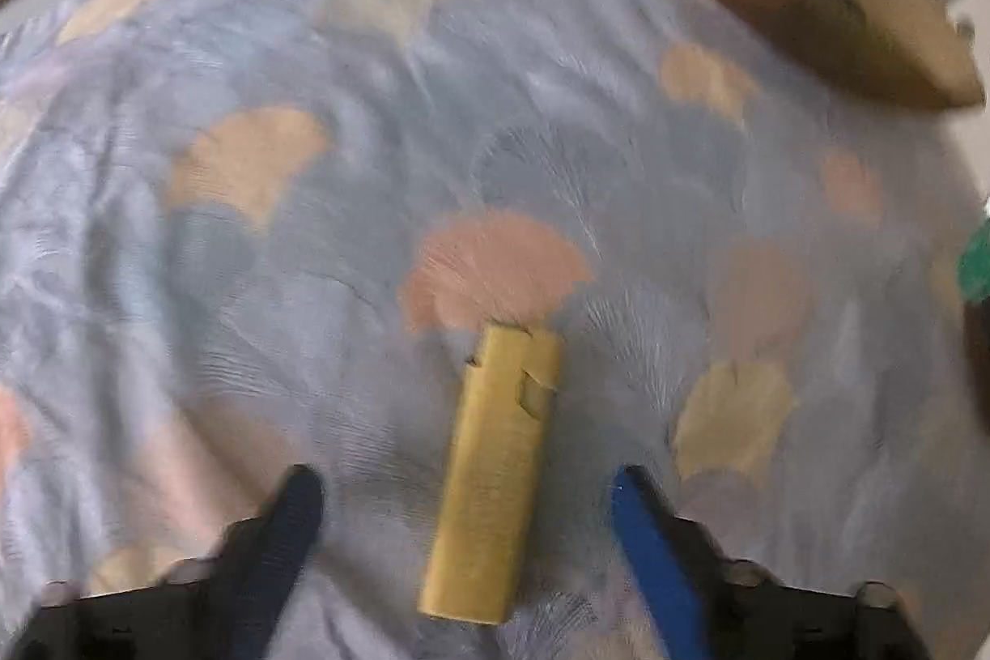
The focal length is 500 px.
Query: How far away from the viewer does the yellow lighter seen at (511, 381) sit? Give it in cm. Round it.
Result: 12 centimetres.
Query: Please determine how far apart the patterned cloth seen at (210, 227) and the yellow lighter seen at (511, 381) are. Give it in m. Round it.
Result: 0.10 metres.
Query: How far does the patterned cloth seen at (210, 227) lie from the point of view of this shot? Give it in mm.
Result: 137 millimetres.
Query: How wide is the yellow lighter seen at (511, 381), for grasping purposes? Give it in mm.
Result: 22 millimetres.
